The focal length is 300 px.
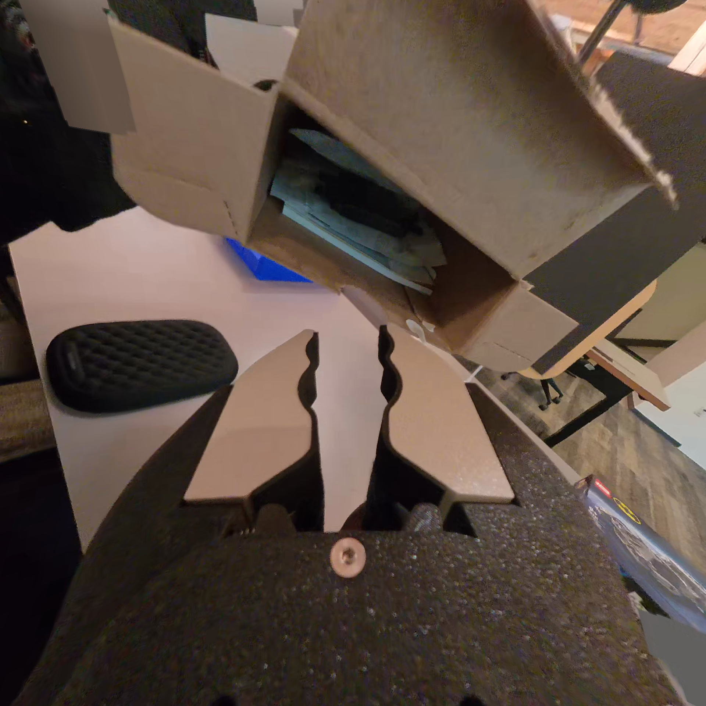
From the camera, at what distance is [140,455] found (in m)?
0.29

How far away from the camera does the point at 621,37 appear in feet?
10.65

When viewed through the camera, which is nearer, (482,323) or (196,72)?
(196,72)

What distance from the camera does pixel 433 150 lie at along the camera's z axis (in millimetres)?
99

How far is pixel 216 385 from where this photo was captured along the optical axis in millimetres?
373

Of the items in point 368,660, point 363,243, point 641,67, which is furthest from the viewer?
point 641,67

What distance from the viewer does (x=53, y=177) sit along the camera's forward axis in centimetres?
21.7

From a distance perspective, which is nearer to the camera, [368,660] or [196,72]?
[368,660]

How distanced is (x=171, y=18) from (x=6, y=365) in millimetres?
375

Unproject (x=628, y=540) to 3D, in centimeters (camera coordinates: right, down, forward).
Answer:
(43.4, 29.5, 46.7)

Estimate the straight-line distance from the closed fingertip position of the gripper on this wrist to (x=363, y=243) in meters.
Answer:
0.07

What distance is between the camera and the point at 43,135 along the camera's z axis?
19.9cm

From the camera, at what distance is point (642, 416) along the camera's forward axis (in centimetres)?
365.1

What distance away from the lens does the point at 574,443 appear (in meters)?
2.34

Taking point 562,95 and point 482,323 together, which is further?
point 482,323

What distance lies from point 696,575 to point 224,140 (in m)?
0.83

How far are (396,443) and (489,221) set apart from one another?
0.09 metres

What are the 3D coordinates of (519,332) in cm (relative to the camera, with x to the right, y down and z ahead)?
(9.1, -1.1, 16.2)

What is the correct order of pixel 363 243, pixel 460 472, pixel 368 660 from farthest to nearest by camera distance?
pixel 363 243, pixel 460 472, pixel 368 660

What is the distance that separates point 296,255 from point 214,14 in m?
0.12

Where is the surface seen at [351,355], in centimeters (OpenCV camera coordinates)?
(-0.3, 0.5, 57.3)

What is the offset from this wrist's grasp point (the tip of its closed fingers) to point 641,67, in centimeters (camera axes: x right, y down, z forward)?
(43.4, -41.8, 30.0)

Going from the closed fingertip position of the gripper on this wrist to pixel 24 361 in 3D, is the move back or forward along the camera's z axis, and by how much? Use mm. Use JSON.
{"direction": "forward", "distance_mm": 184}

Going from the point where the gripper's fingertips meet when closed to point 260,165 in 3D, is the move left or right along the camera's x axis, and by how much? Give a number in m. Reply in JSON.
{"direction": "left", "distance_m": 0.033}

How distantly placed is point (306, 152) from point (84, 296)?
1.274 ft

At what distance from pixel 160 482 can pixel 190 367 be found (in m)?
0.34

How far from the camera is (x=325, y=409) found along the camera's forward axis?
0.44 m
